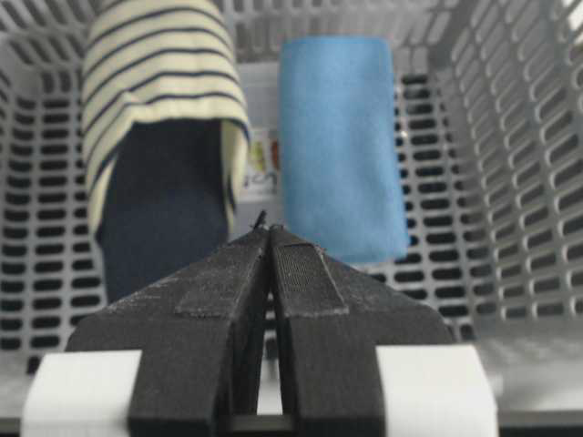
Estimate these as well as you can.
Operator: What's the camera's distance to the spot at x=276, y=167?
Robot: The depth is 429 mm.
